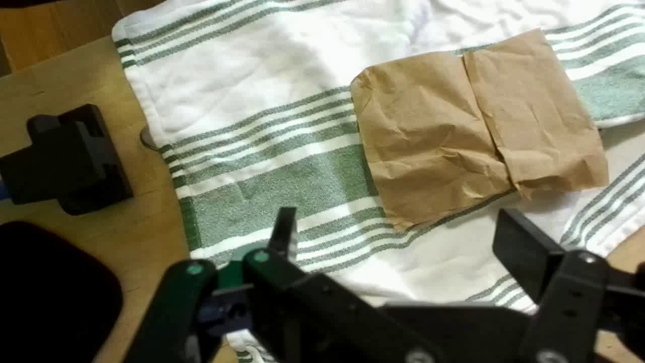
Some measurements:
Does the brown paper at (437, 169) have a width larger than 80 millimetres? True or false?
True.
Distance of the brown paper at (437, 169) from the lens?
352 millimetres.
